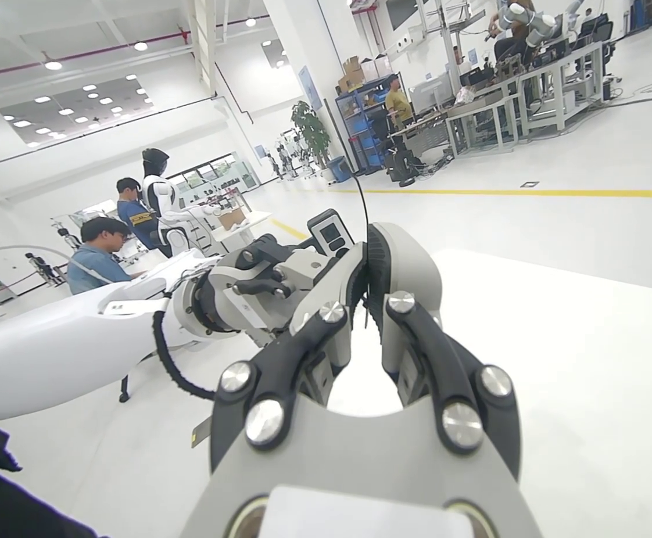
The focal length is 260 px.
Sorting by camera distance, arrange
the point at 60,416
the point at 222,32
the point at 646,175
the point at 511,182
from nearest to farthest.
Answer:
the point at 646,175, the point at 511,182, the point at 60,416, the point at 222,32

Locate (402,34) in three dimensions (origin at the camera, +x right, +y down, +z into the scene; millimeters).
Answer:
(1702, -5279, 5045)

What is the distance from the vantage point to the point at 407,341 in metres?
0.08

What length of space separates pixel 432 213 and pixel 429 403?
8.647 feet

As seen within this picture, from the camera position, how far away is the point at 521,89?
2.65 meters

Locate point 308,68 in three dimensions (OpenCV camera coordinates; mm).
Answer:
(-277, -3328, 4013)

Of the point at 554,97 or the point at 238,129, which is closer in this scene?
the point at 554,97

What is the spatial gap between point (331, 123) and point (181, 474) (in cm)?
485.1

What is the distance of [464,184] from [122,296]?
3.10 metres

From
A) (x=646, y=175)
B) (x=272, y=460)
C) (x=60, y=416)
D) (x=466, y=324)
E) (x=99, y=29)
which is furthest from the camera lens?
(x=99, y=29)

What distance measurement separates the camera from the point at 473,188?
243.8cm

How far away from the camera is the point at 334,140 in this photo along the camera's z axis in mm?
4908

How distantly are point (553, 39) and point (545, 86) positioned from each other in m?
0.48

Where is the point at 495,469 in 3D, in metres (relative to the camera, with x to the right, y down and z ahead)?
(0.035, 0.040, 0.053)

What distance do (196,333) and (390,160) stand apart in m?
4.10

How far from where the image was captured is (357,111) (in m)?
4.32

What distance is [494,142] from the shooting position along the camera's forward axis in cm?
319.7

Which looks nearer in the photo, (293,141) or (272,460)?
(272,460)

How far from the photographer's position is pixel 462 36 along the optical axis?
3308mm

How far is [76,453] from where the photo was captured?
1951mm

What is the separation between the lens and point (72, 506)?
159.4 cm

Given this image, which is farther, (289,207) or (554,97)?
(289,207)

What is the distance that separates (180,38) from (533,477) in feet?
25.58
